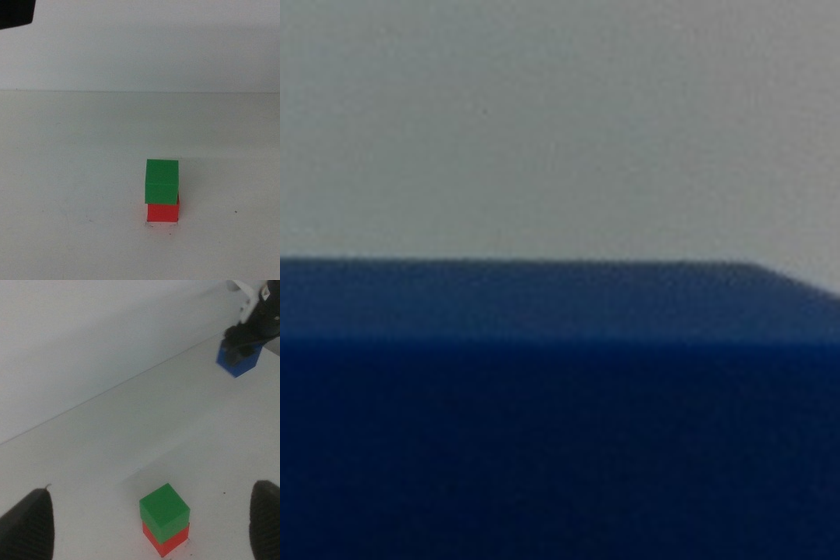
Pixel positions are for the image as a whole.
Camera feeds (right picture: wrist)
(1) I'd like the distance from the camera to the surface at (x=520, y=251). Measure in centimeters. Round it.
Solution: Roughly 29 cm from the viewpoint.
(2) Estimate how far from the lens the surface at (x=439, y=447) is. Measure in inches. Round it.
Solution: Its depth is about 4 in.
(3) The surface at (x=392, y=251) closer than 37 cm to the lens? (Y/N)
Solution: Y
